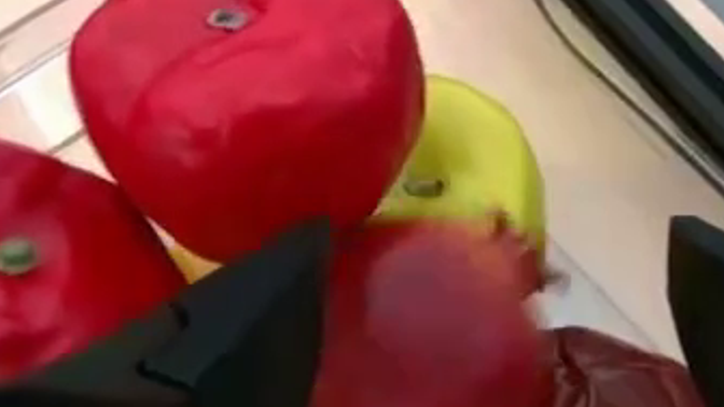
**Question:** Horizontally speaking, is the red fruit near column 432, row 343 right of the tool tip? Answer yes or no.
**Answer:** no

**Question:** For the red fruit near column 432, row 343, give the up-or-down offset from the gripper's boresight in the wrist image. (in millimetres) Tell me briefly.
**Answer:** Nudge it 26 mm down.

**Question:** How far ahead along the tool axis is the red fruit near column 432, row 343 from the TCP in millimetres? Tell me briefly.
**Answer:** It's 10 mm.

